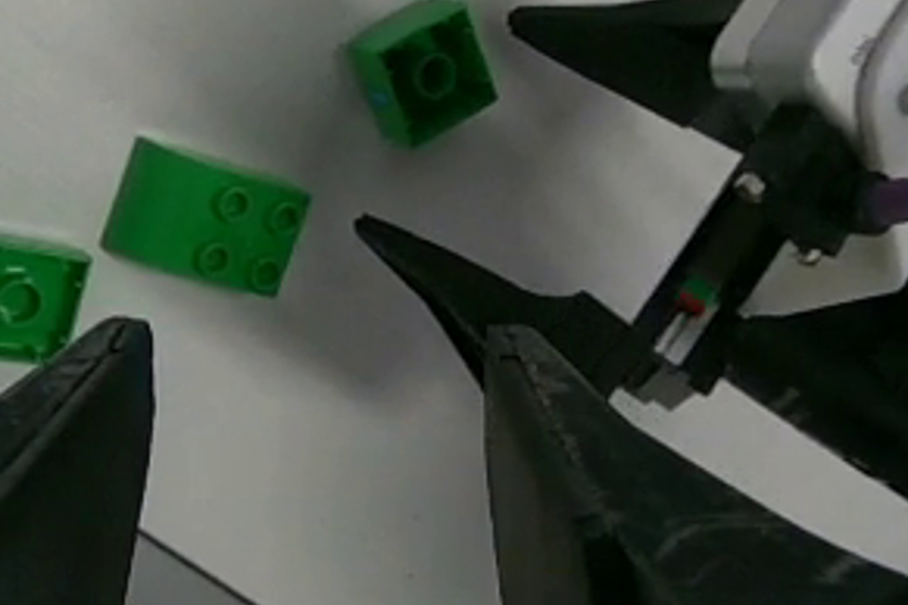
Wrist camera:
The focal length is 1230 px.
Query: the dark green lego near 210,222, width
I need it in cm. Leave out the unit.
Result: 3.2
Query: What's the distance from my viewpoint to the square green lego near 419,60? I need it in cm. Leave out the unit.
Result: 34.4
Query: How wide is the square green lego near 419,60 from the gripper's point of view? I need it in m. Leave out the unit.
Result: 0.037
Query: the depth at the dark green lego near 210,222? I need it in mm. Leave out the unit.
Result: 330
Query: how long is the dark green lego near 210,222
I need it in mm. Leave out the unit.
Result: 50
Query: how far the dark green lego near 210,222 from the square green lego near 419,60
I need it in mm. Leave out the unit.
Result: 74
